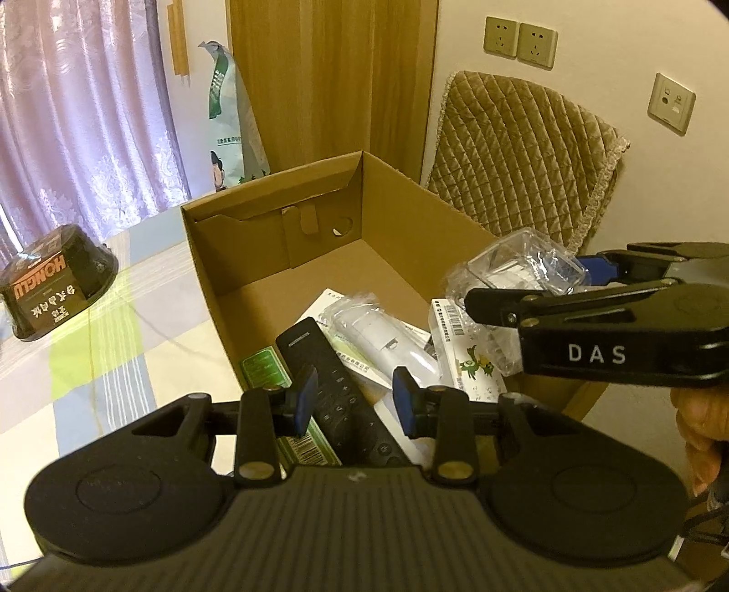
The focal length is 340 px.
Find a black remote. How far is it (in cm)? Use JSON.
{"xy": [337, 387], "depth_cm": 23.9}
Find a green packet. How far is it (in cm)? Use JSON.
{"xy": [264, 369], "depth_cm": 24.9}
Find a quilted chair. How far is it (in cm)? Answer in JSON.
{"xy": [524, 160], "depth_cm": 57.8}
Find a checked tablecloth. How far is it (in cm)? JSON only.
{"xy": [91, 364], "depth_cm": 29.8}
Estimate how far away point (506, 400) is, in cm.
9.2
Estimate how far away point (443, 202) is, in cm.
28.5
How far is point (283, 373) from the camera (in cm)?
24.8
